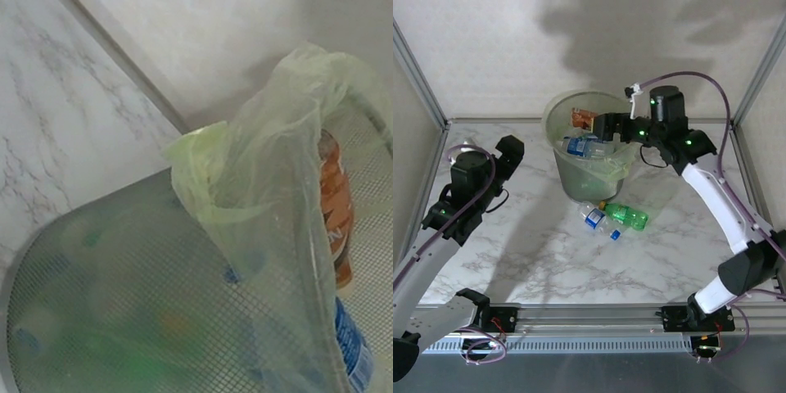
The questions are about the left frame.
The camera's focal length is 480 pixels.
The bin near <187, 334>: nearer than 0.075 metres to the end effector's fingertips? No
